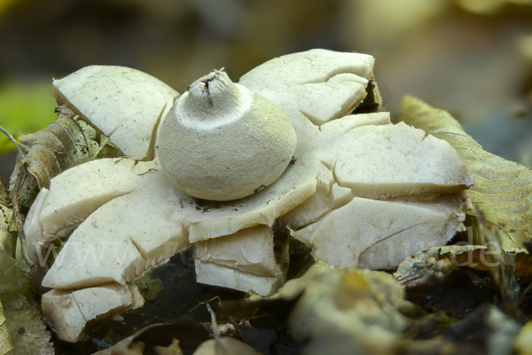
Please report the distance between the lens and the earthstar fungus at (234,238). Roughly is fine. I'd say 11 centimeters.
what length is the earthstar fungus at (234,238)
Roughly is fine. Somewhere around 7 centimeters.
